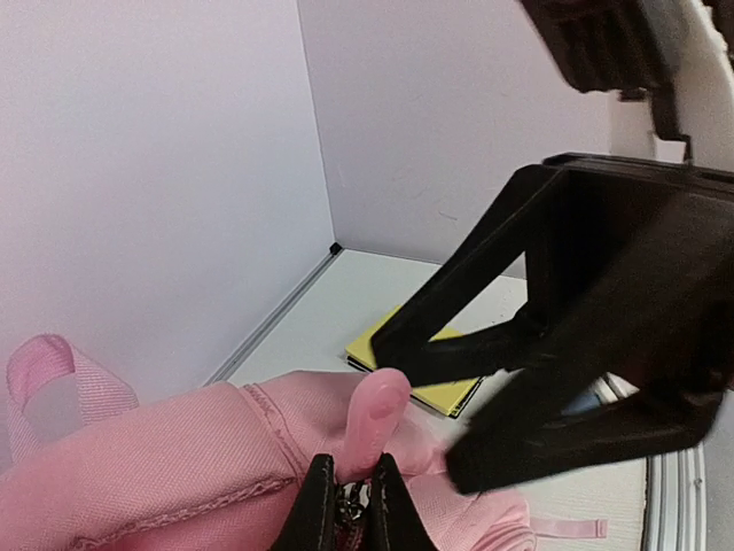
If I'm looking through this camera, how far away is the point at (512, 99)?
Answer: Approximately 0.650 m.
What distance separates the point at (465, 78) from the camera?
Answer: That's 0.670 m.
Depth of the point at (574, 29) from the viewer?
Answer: 0.076 m from the camera.
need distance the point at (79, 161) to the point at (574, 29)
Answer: Best guess: 0.542 m.
